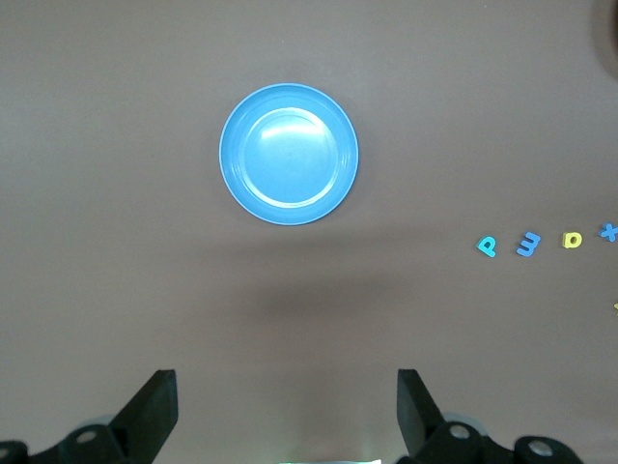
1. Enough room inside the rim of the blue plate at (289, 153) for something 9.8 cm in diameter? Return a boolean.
true
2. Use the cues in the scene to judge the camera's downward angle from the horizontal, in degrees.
79
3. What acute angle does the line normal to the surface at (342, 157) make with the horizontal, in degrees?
68
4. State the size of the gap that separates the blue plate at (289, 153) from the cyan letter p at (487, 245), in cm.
21.7
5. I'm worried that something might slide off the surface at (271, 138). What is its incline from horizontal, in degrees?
1
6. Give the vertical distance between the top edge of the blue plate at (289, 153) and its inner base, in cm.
1.7
